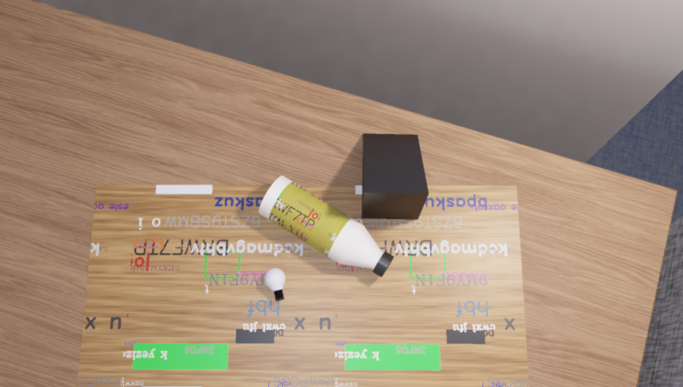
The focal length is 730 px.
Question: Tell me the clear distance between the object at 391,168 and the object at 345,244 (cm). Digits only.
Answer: 1.2

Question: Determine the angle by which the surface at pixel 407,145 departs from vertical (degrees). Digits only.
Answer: 43

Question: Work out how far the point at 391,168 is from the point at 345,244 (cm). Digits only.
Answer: 10.6

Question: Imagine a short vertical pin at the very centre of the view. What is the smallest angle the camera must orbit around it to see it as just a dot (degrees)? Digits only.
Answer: 15

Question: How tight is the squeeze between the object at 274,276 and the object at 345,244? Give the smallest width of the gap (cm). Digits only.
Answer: 4.5

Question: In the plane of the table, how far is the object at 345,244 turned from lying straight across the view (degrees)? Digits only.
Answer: 32

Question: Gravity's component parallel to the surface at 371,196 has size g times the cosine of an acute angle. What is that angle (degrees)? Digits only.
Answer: 1

